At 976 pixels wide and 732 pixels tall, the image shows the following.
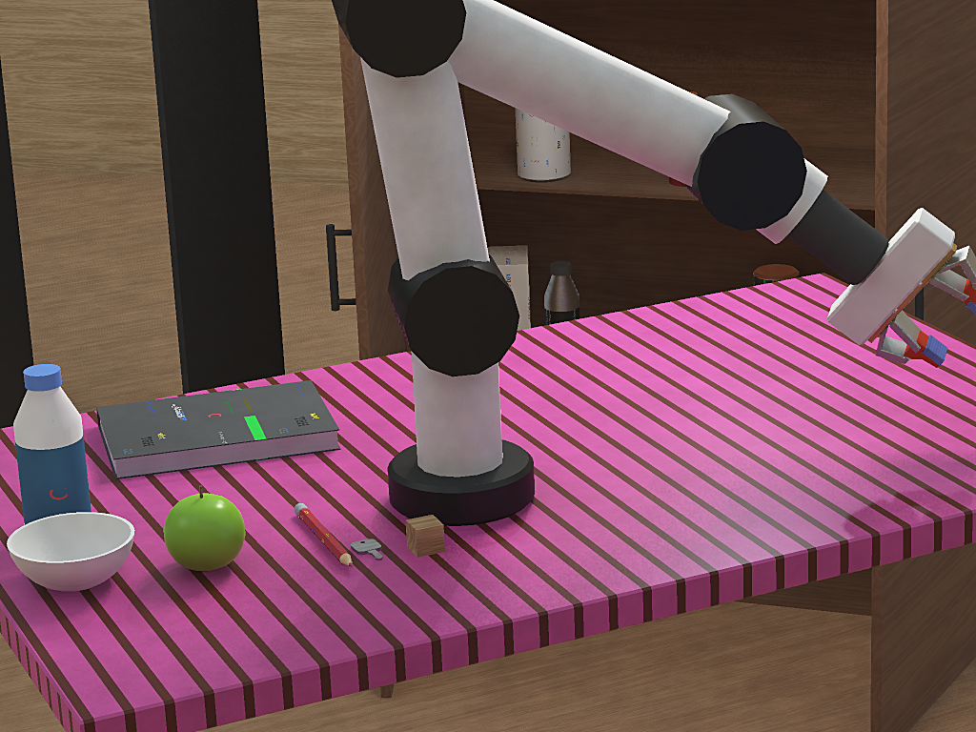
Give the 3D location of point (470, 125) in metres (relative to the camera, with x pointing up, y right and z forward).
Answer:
(0.359, -0.026, 3.795)

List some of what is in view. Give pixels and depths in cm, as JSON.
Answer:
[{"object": "bowl", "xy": [71, 549], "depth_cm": 206.8}, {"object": "bottle", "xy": [50, 448], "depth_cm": 207.4}]

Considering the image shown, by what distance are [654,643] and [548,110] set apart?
153.9cm

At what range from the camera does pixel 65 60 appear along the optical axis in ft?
19.345

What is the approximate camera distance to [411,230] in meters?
2.051

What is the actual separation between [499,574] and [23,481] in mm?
406

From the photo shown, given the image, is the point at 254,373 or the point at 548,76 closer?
the point at 548,76

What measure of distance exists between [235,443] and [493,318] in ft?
1.048

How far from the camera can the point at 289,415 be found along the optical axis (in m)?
2.318

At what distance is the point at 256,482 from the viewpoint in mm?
2219

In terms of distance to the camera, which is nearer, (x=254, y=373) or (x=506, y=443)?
(x=506, y=443)

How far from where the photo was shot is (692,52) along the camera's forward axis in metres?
3.643

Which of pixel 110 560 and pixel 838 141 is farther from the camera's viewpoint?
pixel 838 141

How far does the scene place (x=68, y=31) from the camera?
586.9 centimetres

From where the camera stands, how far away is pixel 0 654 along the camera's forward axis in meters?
3.534

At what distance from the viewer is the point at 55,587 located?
6.571 ft

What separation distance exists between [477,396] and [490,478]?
0.071m

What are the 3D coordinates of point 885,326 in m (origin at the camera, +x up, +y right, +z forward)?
(0.034, 0.345, 2.203)
